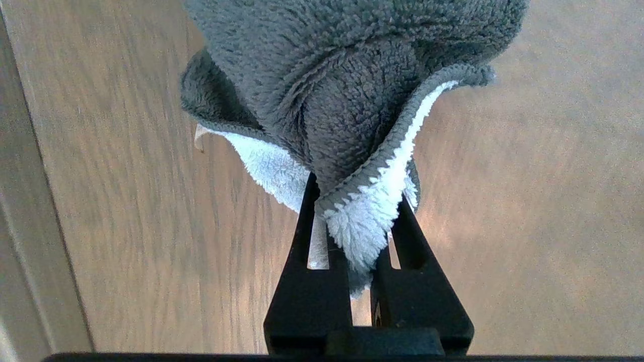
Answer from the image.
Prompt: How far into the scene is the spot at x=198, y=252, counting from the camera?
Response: approximately 25.3 centimeters

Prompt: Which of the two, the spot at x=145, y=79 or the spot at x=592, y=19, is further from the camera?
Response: the spot at x=145, y=79

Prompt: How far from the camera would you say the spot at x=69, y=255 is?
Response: approximately 27.4 centimeters

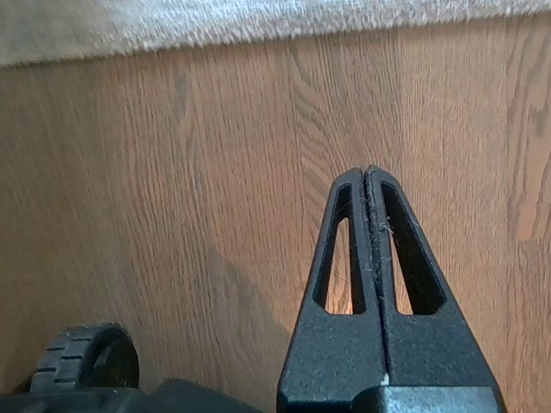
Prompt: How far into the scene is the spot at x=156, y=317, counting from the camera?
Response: approximately 60.2 centimeters

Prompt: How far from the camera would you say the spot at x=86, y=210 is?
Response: approximately 58.0 centimeters

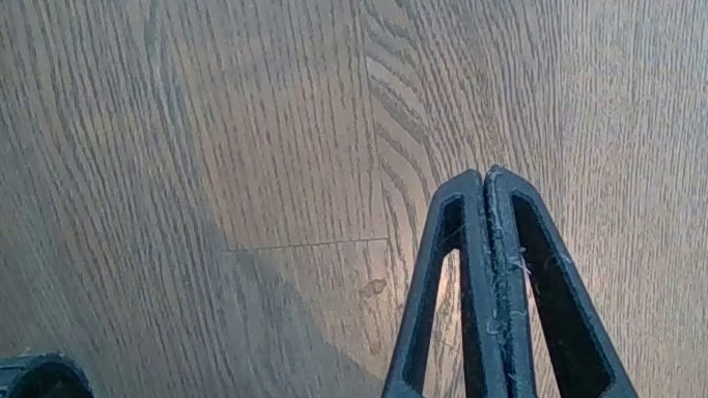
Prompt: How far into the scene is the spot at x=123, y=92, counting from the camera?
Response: approximately 47.0 centimeters

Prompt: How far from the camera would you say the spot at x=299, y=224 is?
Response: approximately 49.1 centimeters

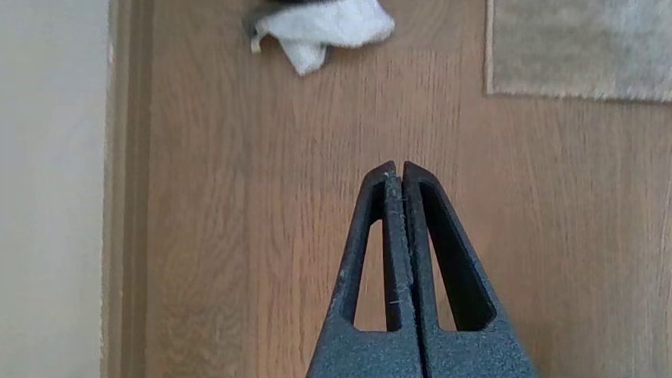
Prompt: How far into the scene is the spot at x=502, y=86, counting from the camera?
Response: approximately 58.8 centimeters

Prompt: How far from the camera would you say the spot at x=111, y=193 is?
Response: approximately 53.4 centimeters

